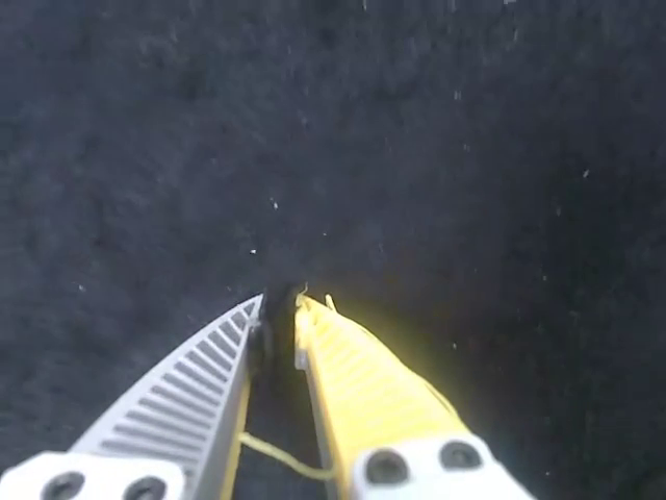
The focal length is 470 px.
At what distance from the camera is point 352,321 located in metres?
0.129

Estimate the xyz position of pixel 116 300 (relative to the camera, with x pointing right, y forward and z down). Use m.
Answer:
(-0.054, 0.126, 0.015)

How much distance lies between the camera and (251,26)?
0.122 meters

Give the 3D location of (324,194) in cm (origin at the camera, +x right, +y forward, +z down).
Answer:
(0.1, 12.6, -1.3)

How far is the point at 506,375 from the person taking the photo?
132 millimetres

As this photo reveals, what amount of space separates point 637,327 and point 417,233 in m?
0.068

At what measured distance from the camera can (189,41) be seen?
12.1 cm

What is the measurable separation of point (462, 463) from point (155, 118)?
0.105 meters

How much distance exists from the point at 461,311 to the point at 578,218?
0.041 meters

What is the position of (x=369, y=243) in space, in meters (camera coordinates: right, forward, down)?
(0.013, 0.128, 0.000)

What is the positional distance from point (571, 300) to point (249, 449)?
0.097 metres

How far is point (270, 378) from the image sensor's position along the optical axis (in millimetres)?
128

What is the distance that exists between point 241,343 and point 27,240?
66mm

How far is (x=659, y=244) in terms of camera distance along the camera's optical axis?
13.2cm

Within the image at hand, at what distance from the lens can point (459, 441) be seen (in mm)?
75

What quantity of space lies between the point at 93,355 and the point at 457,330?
98mm

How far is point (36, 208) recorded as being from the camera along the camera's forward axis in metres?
0.124

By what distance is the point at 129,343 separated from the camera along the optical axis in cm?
12.7
